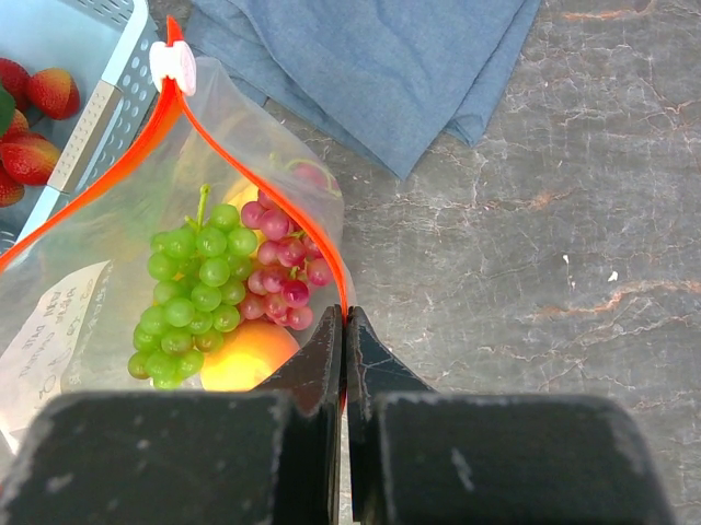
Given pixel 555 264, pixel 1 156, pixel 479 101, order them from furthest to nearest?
1. pixel 555 264
2. pixel 479 101
3. pixel 1 156

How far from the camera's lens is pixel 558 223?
38.2 centimetres

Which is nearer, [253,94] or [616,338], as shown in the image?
[253,94]

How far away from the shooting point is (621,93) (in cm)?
38.3

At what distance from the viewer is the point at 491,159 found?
0.38 metres

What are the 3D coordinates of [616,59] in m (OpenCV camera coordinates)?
(0.241, -0.185, 0.383)

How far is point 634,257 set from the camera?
1.265ft

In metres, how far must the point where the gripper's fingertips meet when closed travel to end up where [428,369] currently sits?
0.25

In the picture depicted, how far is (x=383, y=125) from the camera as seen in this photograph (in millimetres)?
356

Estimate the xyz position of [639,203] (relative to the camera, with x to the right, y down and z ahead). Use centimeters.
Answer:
(26.3, -5.5, 38.5)

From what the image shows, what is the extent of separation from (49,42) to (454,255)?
1.275 ft

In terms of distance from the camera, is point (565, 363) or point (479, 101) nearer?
point (479, 101)

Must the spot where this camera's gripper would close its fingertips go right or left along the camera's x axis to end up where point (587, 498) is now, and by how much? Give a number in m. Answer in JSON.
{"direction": "right", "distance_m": 0.018}

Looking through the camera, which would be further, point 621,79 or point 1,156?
point 621,79

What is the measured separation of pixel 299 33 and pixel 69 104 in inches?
7.55

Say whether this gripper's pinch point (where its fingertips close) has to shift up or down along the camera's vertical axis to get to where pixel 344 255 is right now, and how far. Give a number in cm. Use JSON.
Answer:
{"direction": "up", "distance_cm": 2.4}

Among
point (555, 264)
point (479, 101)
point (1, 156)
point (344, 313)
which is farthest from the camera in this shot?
point (555, 264)

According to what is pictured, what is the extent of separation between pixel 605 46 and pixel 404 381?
43.0cm

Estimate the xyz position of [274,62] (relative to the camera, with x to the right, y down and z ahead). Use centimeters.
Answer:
(-6.1, -16.3, 34.4)

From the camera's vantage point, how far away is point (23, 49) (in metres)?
0.35

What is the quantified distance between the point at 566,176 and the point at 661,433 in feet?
0.82

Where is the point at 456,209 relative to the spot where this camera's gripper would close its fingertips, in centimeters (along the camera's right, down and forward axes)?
(9.5, -6.5, 22.7)

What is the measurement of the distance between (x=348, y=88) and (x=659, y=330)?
0.35 meters

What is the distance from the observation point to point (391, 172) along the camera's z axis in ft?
1.23

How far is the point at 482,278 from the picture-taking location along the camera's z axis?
0.38 metres

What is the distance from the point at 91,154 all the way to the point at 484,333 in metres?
0.34

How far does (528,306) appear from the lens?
381mm
